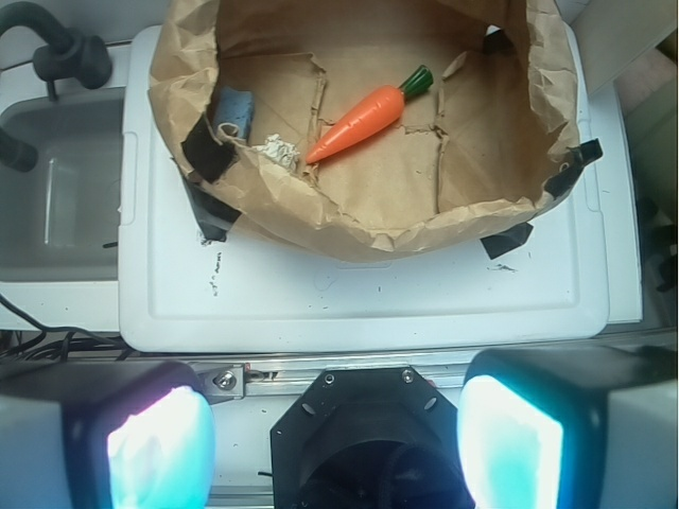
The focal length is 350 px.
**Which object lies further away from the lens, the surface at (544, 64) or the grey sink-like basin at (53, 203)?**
the grey sink-like basin at (53, 203)

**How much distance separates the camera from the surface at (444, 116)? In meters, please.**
approx. 0.292 metres

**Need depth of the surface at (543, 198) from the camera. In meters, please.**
approx. 0.167 metres

